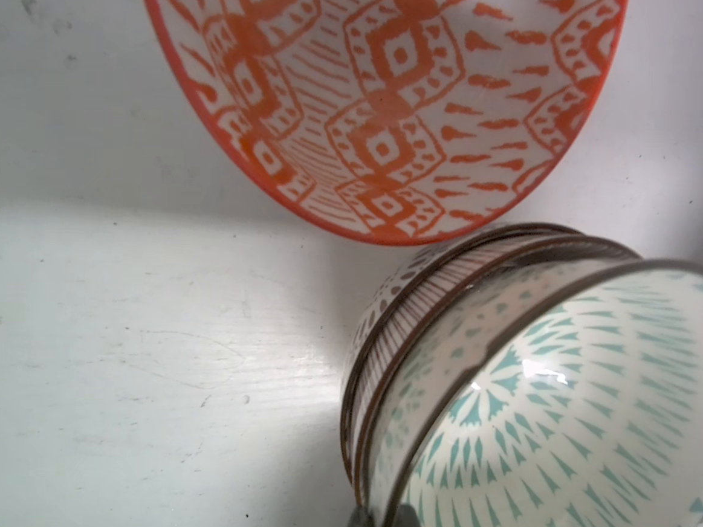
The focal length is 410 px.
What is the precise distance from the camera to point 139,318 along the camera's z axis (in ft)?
0.504

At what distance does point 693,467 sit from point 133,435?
200mm

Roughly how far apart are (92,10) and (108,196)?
4.9 cm

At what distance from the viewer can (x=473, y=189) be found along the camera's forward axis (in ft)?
0.398

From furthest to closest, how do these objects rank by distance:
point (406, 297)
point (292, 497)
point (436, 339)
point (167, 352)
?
1. point (292, 497)
2. point (167, 352)
3. point (406, 297)
4. point (436, 339)

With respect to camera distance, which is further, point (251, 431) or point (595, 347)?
point (251, 431)

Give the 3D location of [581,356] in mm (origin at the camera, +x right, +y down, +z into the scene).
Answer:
(82, 31, 135)

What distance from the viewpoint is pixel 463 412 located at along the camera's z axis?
0.145m

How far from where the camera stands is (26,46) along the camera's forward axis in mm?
127

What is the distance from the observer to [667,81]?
0.604 feet

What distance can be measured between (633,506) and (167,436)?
176 mm

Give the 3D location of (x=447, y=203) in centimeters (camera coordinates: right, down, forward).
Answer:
(2.9, -1.6, 12.0)

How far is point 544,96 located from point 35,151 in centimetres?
15.4

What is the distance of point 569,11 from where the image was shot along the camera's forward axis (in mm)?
117

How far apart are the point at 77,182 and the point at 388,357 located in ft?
0.366

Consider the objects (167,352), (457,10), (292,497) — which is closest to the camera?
(457,10)

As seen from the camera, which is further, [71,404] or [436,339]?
[71,404]

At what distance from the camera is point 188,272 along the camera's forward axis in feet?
0.504

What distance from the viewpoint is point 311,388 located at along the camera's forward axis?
0.179m

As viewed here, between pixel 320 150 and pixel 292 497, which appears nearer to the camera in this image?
pixel 320 150

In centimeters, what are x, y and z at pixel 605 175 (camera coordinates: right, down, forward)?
(12.3, -3.9, 18.9)

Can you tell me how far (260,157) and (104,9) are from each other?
73 mm

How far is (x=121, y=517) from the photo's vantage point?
0.566 feet
